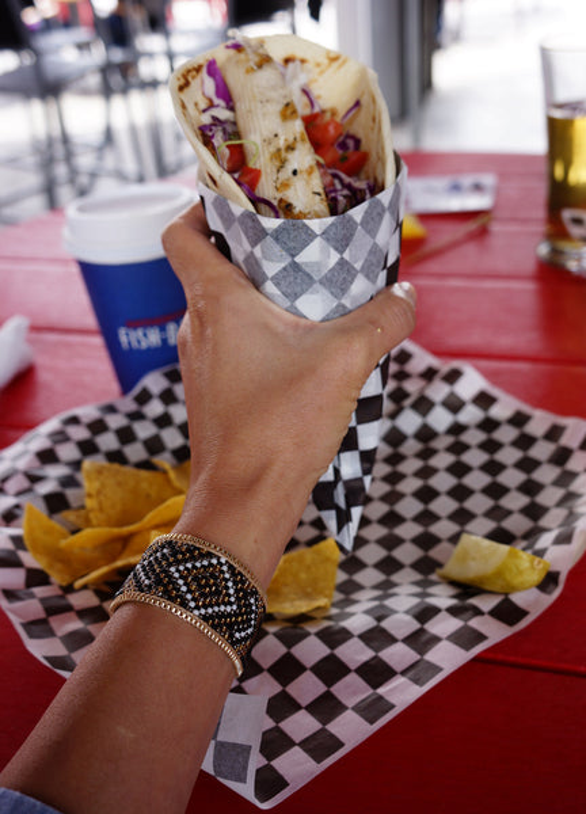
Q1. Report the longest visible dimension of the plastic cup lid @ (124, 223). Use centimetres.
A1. 9.2 cm.

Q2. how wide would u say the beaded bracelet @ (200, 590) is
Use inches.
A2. 1.4 in.

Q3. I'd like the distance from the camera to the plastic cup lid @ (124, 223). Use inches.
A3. 30.2 in.

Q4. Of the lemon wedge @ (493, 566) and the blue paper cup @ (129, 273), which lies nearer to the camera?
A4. The lemon wedge.

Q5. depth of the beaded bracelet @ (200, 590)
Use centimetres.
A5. 53.2 cm.

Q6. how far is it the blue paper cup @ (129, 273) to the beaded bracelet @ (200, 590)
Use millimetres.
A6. 317 mm.

